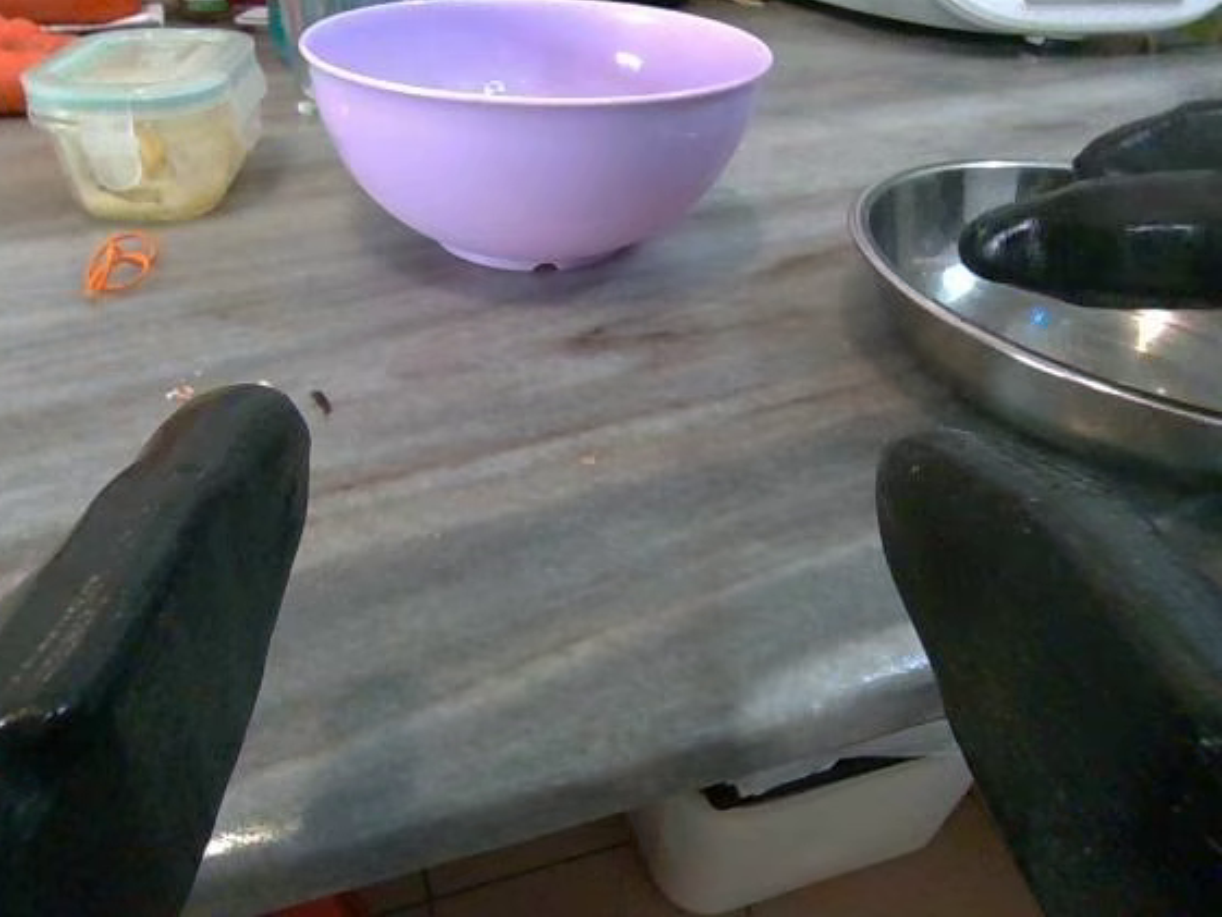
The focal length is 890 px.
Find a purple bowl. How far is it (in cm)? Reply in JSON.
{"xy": [539, 118], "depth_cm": 20.9}
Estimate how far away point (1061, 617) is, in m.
0.070
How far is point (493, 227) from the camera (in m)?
0.243
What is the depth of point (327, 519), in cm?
18.0
